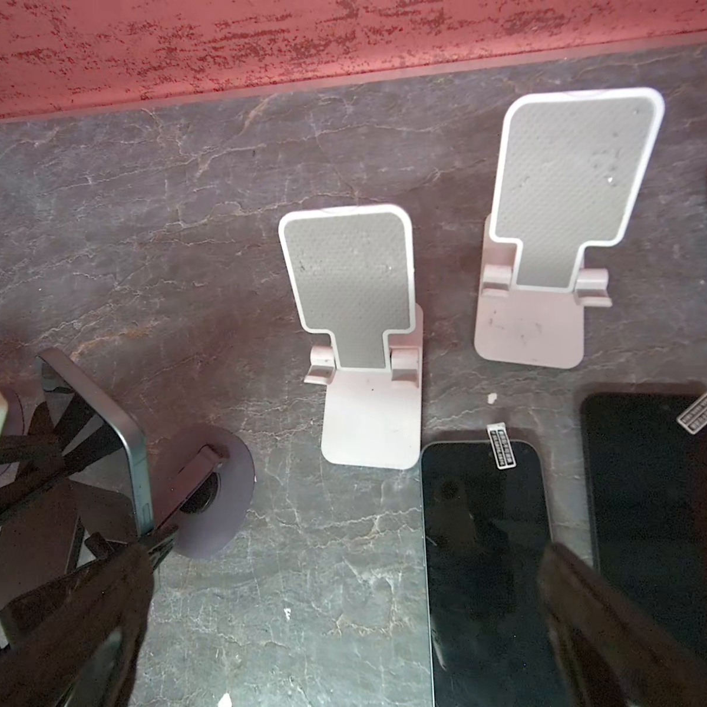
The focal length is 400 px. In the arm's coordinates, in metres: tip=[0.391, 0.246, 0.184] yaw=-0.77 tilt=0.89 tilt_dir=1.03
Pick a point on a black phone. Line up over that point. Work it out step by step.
Black phone: at (674, 555)
Going straight down, the gripper lands at: (410, 536)
Gap right in the image ~ 0.137 m
Gap up in the image ~ -0.008 m
Image right, in the arm's axes = (cos(yaw), sin(yaw)) = (cos(-0.77), sin(-0.77)) = (0.718, -0.696)
Image up, in the arm's axes = (-sin(yaw), cos(yaw)) = (0.696, 0.718)
Move = gap right * image right + gap up * image up = 0.137 * (0.718, -0.696) + (-0.008) * (0.696, 0.718) = (0.093, -0.101) m
Goal = tip + move = (0.391, 0.246) + (0.093, -0.101) = (0.484, 0.145) m
Distance to move = sqrt(0.093**2 + (-0.101)**2) = 0.137 m
Lined up before moving (within 0.02 m)? 0.137 >= 0.02, so no
